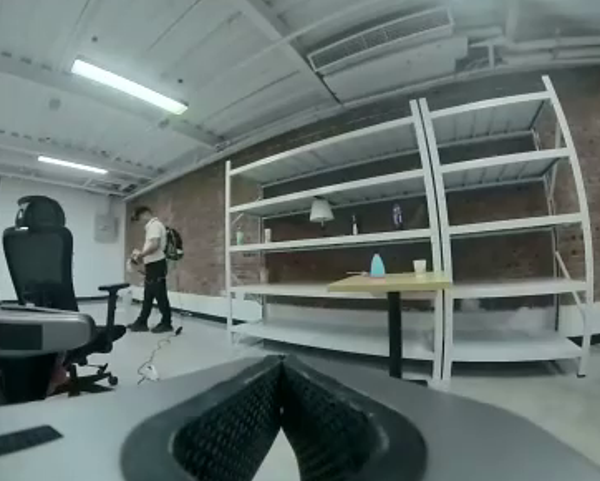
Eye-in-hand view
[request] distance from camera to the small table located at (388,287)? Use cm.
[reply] Around 112.6 cm.
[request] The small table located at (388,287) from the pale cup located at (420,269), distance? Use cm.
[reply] Around 35.4 cm, point to point.
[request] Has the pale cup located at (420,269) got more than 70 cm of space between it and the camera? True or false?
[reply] True.
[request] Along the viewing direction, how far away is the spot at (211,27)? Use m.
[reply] The spot at (211,27) sits about 1.695 m away.
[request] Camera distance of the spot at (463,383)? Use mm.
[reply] I'd estimate 1361 mm.
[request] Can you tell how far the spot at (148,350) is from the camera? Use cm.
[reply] 210.6 cm.
